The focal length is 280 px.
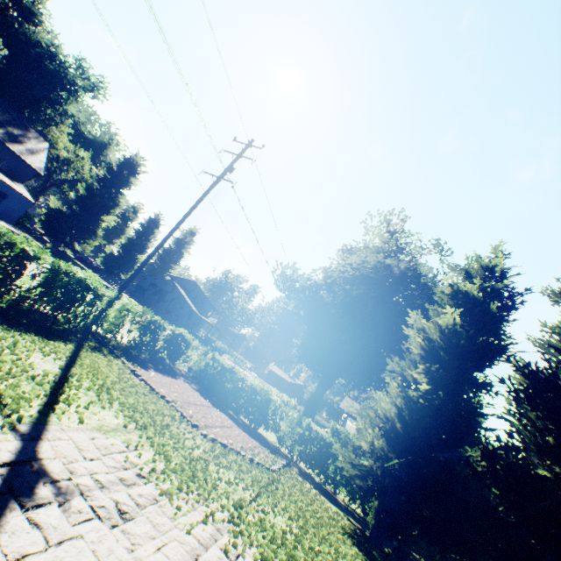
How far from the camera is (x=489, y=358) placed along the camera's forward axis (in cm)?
1000

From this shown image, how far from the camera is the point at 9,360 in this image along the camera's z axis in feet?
17.2

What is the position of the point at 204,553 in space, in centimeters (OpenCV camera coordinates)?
(-107, 385, 395)

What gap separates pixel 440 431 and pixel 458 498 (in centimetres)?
187

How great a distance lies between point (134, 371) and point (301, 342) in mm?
20574

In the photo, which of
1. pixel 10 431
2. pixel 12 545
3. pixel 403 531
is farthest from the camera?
pixel 403 531

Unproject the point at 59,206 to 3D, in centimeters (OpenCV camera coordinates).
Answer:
(-2495, -835, 3162)

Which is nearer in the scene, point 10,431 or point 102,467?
point 10,431

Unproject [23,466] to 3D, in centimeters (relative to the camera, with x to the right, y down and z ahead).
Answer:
(-310, 224, 338)

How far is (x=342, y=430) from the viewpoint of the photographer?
38.7 m

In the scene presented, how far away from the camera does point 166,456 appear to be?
576 centimetres

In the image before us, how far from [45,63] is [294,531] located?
6620 centimetres

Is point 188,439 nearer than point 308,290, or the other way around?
point 188,439

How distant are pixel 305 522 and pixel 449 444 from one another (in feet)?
18.1

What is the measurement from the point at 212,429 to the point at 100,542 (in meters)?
6.64

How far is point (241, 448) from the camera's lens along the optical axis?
9359 millimetres

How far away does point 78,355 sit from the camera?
25.1 ft

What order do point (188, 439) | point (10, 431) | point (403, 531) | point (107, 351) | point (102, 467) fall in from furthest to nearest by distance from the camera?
point (107, 351) > point (403, 531) > point (188, 439) > point (102, 467) > point (10, 431)

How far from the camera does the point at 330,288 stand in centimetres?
2727

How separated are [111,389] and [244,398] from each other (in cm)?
879

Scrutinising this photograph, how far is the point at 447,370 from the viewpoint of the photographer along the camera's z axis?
10.0 metres

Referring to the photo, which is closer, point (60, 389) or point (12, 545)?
point (12, 545)

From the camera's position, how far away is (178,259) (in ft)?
257
